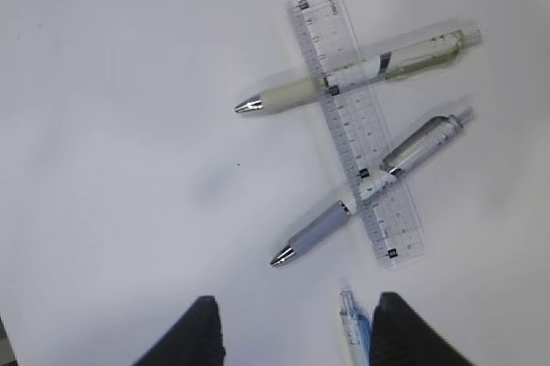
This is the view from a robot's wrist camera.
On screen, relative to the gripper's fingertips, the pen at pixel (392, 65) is higher.
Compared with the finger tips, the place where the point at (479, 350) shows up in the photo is lower.
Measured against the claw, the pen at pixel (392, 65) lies right.
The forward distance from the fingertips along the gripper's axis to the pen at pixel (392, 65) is 18.9 cm.
